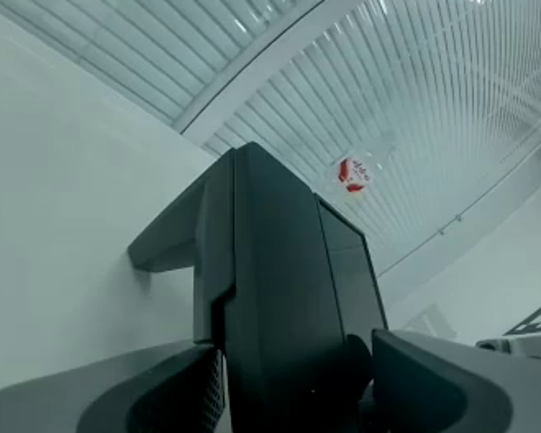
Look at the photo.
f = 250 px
(1) Determine whether the surface at 156,15 is positioned farther from the camera than the point seen at 290,356.
Solution: yes
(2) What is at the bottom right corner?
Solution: A dark gripper finger
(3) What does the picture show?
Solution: A tilted, close-up view of a dark, blocky device with an arm-like part reaching toward a pale wall, with white ribbed panels behind it and dark gripper fingers at the bottom edge.
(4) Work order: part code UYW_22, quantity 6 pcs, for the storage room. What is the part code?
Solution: UYW_22
